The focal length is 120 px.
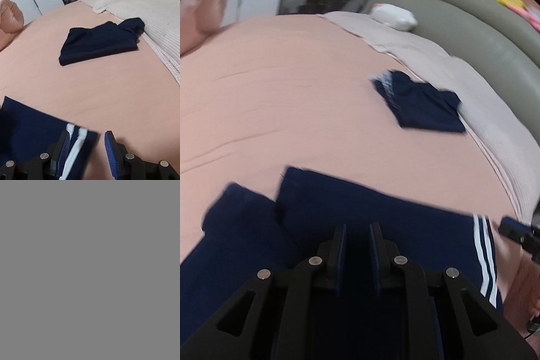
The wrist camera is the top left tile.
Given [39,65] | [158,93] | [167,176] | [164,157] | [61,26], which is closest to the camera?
[167,176]

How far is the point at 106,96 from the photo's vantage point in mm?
185

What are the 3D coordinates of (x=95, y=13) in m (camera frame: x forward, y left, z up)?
(0.484, -0.030, 0.374)

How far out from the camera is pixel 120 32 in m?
0.27

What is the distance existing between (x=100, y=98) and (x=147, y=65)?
11.2 cm

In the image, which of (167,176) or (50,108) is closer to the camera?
(167,176)

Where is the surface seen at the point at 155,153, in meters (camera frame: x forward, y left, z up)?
(0.111, -0.081, -0.075)

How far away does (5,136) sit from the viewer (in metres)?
0.18

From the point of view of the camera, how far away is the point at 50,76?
0.857ft

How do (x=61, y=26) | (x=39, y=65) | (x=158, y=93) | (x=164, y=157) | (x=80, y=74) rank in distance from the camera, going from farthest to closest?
1. (x=61, y=26)
2. (x=39, y=65)
3. (x=80, y=74)
4. (x=158, y=93)
5. (x=164, y=157)

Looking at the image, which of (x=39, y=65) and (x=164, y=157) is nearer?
(x=164, y=157)

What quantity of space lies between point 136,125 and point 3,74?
19.19 inches

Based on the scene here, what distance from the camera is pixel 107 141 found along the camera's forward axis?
100mm

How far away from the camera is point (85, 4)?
71.9 centimetres

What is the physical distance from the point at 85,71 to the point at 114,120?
0.12 m

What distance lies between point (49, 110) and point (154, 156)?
0.18 meters

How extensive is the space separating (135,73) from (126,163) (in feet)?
0.54

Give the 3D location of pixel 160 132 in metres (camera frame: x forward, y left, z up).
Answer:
(0.125, -0.093, -0.053)

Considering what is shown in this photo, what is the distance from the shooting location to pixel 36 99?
0.745 ft

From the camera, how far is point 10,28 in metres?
0.68

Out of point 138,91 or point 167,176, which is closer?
point 167,176

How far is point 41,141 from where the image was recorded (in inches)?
6.26

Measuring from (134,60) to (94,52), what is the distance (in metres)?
0.09
